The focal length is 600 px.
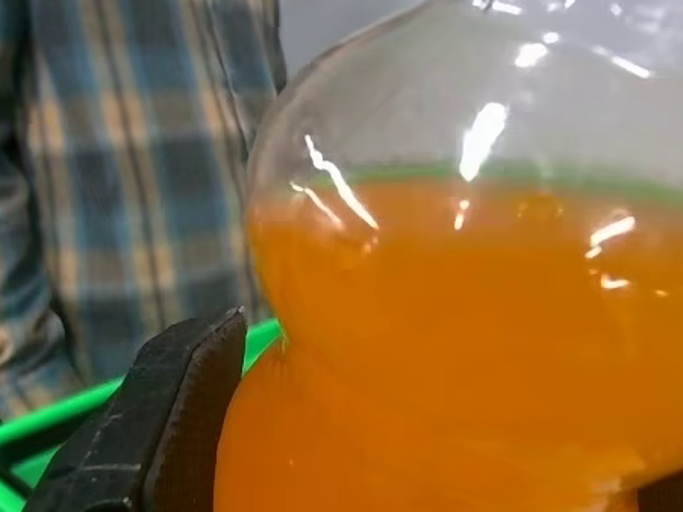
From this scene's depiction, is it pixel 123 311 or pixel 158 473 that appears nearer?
pixel 158 473

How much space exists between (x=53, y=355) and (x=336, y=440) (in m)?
0.57

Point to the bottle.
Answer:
(511, 384)

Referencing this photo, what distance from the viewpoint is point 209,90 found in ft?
2.04

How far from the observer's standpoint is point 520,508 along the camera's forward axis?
64 mm

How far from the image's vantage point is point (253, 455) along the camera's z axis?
7.2cm

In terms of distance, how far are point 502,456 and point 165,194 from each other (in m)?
0.57

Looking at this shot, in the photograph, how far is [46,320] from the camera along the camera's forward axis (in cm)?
55.9

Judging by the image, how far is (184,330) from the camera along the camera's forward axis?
84 millimetres

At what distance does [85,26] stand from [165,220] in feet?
0.61

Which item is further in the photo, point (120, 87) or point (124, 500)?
point (120, 87)

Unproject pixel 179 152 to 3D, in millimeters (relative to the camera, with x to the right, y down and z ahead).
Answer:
(-158, -101, 599)

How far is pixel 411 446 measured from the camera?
64 millimetres

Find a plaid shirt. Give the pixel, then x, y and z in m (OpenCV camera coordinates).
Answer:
(71, 144), at (-0.246, -0.101, 0.559)

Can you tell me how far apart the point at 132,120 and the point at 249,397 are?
553 millimetres

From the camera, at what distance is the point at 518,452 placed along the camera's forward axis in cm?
6.2

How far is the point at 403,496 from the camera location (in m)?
0.07

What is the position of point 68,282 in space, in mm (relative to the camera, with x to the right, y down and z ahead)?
(-258, 26, 573)
